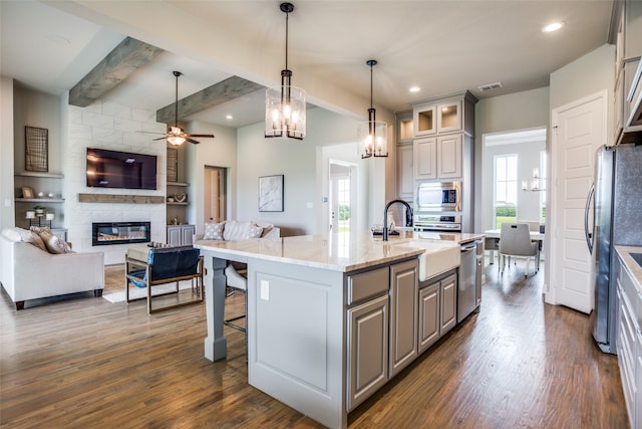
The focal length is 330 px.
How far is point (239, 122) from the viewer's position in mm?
7777

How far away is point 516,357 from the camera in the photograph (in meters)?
2.58

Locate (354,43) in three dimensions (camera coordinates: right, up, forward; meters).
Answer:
(0.36, 1.82, 3.55)

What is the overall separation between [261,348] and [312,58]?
10.6 feet

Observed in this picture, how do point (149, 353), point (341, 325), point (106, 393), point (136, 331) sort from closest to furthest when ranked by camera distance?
1. point (341, 325)
2. point (106, 393)
3. point (149, 353)
4. point (136, 331)

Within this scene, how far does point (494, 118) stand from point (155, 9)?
15.9ft

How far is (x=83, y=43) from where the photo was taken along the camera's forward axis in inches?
167

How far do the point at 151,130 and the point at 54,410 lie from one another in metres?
6.49

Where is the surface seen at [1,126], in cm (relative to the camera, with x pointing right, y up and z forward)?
(-513, 142, 534)

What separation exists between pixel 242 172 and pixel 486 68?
5814 mm

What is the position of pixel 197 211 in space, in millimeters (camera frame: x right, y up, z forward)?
(-2933, 71, 7875)

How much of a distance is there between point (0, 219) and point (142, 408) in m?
5.60

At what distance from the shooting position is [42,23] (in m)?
3.77

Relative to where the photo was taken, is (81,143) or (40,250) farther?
(81,143)

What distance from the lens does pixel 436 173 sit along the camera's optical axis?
5309 mm

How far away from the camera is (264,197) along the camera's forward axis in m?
7.72

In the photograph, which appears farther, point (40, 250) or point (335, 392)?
point (40, 250)

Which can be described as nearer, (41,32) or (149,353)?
(149,353)

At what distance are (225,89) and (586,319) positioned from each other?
5568mm

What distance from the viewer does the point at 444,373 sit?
2.32 m

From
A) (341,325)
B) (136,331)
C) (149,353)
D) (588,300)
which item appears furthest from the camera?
(588,300)

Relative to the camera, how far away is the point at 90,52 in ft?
14.7

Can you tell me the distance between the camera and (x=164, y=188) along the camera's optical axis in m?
7.43
